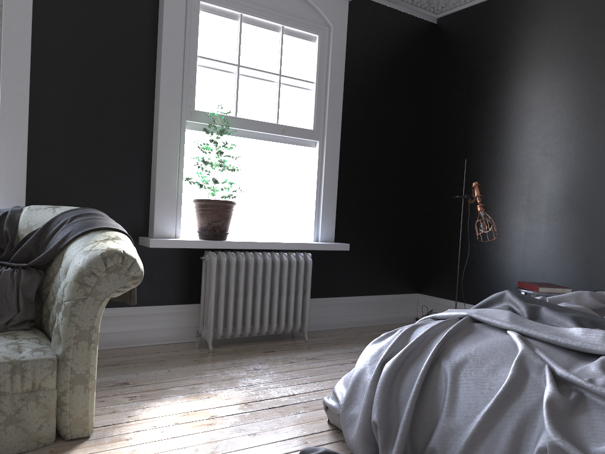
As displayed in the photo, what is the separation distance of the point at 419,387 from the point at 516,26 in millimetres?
4297

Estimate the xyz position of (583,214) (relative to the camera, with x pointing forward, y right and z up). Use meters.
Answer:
(4.59, 2.46, 0.20)

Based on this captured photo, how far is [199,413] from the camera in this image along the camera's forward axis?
3000 mm

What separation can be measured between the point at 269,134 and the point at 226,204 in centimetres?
90

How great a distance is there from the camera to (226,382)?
11.7ft

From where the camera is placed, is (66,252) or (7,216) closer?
(66,252)

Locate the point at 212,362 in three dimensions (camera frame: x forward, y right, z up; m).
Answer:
(4.02, -0.69, -0.96)

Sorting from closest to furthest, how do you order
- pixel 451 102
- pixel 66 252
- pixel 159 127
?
1. pixel 66 252
2. pixel 159 127
3. pixel 451 102

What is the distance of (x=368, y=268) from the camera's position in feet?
18.8

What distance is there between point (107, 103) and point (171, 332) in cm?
195

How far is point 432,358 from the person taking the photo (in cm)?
238

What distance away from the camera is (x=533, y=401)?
1993 mm

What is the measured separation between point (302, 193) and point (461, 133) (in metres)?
1.87

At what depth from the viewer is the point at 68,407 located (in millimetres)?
2541

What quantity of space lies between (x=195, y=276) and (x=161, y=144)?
1.19 m

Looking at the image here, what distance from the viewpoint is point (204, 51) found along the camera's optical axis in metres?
4.45

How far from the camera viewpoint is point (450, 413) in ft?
7.14

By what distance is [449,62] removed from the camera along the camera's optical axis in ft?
19.3

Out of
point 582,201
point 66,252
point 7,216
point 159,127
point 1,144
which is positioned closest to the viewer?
point 66,252

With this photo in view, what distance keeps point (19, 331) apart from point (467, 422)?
2.31 m

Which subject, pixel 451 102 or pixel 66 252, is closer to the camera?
pixel 66 252

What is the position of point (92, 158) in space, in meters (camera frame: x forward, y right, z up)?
(4.10, -1.64, 0.62)

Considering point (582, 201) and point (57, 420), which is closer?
point (57, 420)
